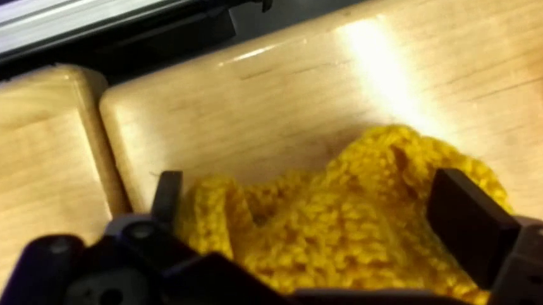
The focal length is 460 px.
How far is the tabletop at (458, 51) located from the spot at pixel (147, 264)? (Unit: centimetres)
Estimated: 14.6 centimetres.
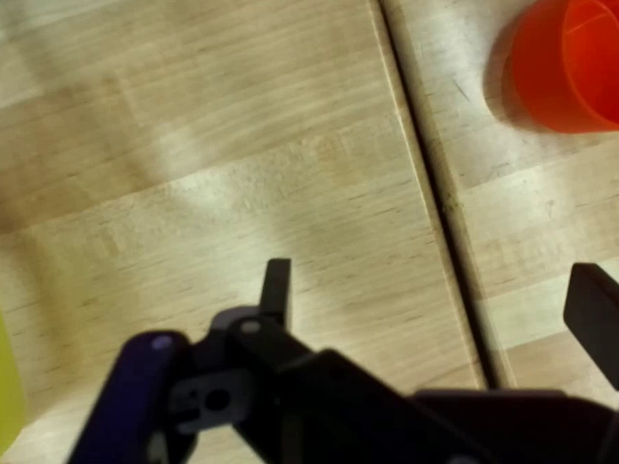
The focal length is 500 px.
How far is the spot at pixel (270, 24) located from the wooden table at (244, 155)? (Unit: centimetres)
Estimated: 5.7 centimetres.
